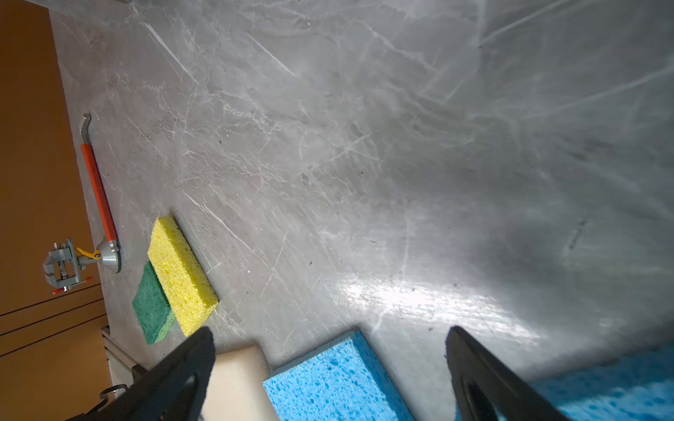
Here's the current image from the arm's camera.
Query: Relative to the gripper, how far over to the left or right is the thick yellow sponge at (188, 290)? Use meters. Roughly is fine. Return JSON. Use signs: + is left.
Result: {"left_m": 0.16}
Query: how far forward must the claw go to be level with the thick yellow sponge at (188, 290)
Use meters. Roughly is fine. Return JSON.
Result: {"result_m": 0.14}
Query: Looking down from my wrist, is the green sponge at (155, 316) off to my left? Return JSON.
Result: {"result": true}
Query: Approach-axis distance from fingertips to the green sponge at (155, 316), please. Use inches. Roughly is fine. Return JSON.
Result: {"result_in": 6}
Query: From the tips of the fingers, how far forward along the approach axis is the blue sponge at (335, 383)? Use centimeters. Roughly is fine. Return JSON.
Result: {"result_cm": 4}
